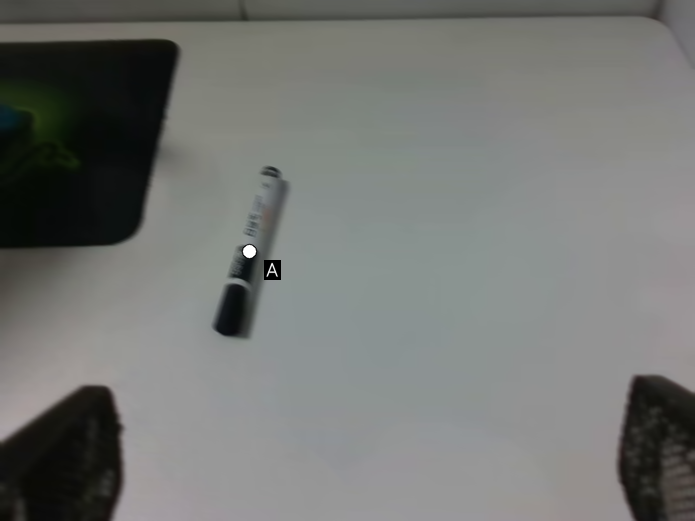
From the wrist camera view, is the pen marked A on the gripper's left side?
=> Yes
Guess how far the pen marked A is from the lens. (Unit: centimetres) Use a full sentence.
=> The depth at the pen marked A is 44.2 cm.
